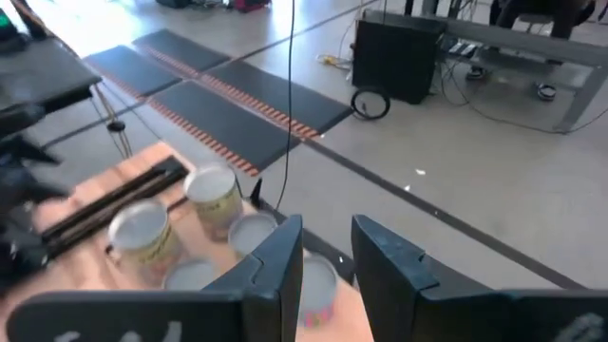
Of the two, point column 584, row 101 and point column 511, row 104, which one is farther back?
Point column 511, row 104.
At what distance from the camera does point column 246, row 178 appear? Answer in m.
1.9 m.
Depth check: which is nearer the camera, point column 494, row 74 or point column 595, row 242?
Point column 595, row 242.
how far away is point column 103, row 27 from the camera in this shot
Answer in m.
4.0 m.
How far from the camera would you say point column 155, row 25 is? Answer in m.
4.0 m.
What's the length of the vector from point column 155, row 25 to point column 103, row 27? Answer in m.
0.7 m.
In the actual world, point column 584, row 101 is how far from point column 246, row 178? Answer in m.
2.3 m.
